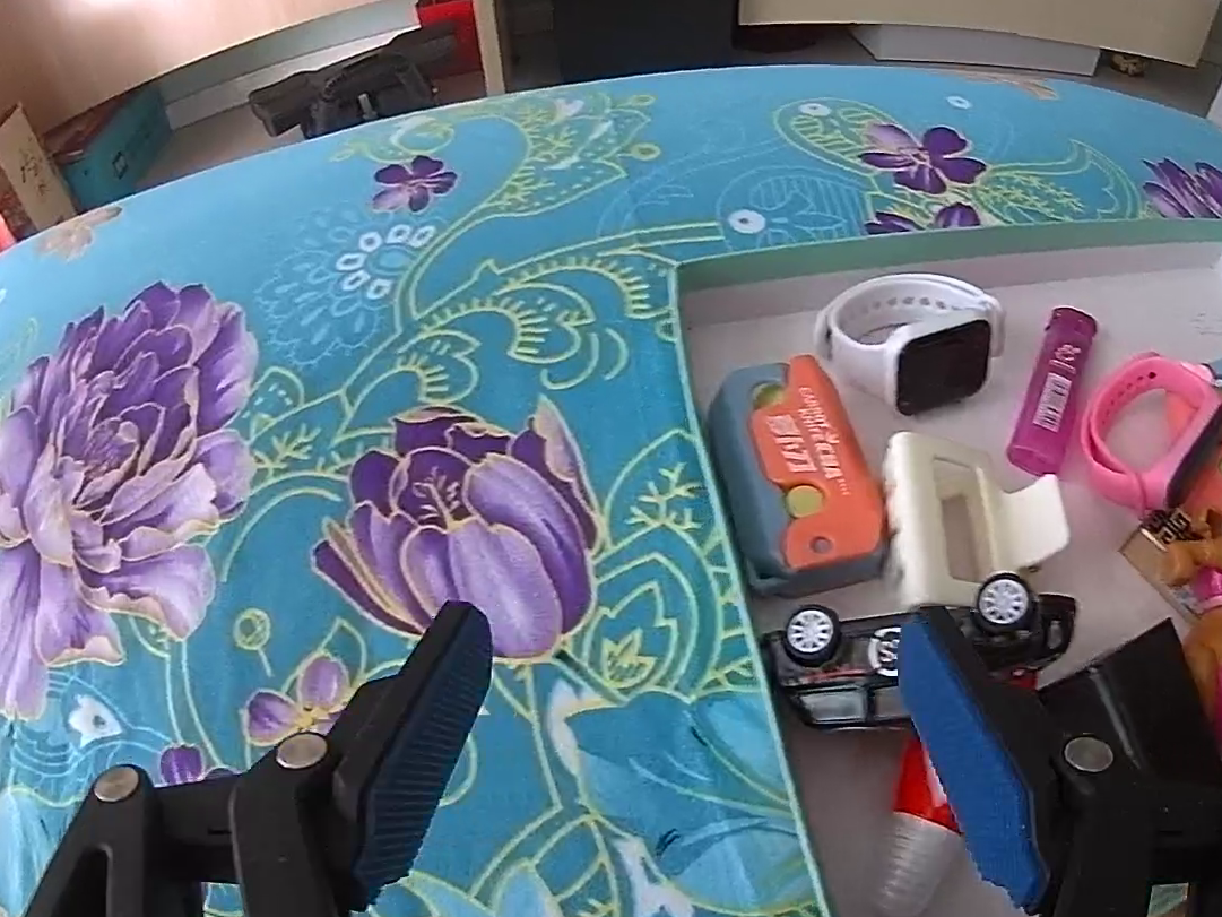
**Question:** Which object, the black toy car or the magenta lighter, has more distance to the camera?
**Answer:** the magenta lighter

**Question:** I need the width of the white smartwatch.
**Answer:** ~5.9 centimeters

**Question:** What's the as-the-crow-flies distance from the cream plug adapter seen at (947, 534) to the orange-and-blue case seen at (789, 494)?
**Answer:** ~4.5 centimeters

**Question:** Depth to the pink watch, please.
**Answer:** ~22.2 centimeters

